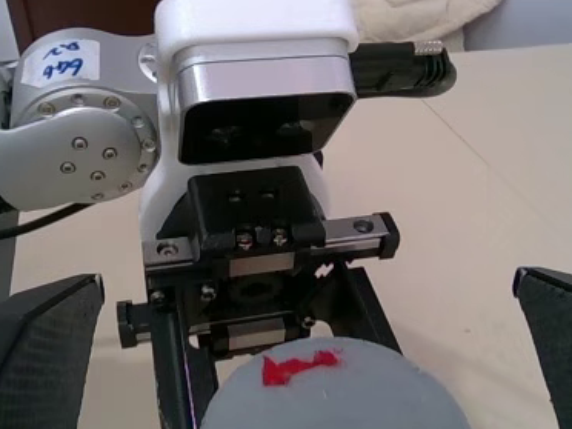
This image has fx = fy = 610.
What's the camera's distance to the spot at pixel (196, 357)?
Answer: about 0.166 m
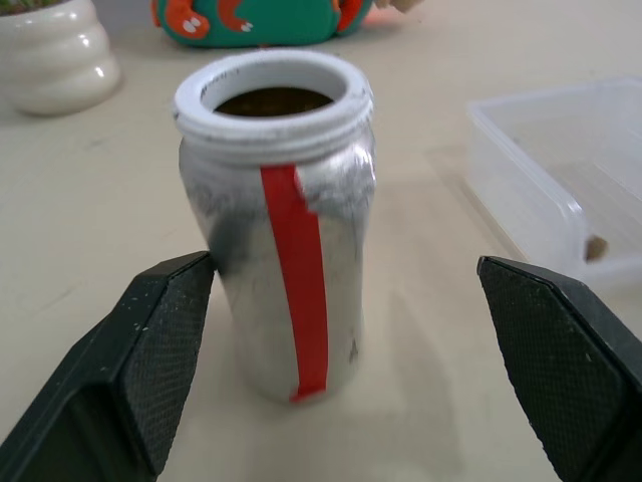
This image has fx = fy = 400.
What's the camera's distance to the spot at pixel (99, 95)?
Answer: about 0.391 m
